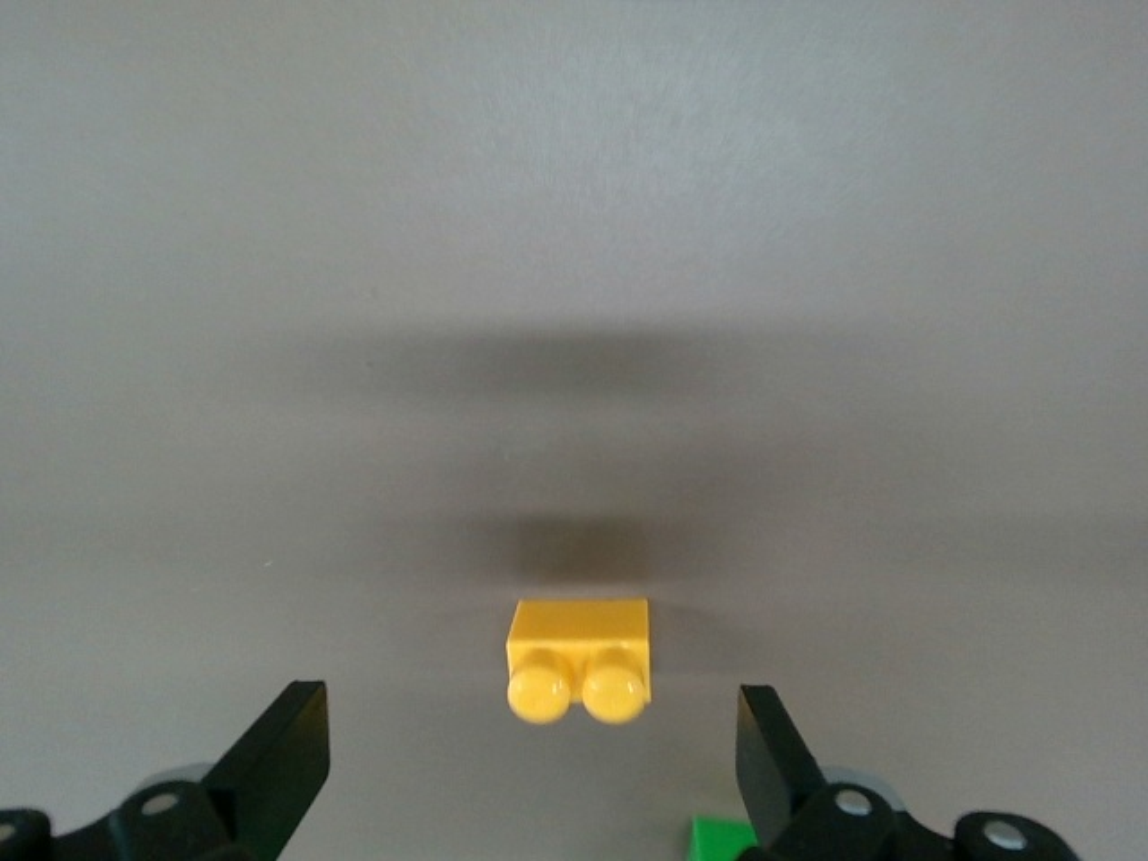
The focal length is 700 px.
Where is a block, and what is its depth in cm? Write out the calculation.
Location: (571, 650)
Edge pixels: (508, 660), (650, 660)
Size in the image = 650 − 508 = 142 px
Physical size ≈ 6.0 cm
Distance from the camera = focal length × physical size ÷ size in the image = 700 × 6.0 ÷ 142 = 29.6 cm
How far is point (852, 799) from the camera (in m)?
0.104
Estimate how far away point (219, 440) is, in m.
0.317
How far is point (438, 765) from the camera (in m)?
0.363
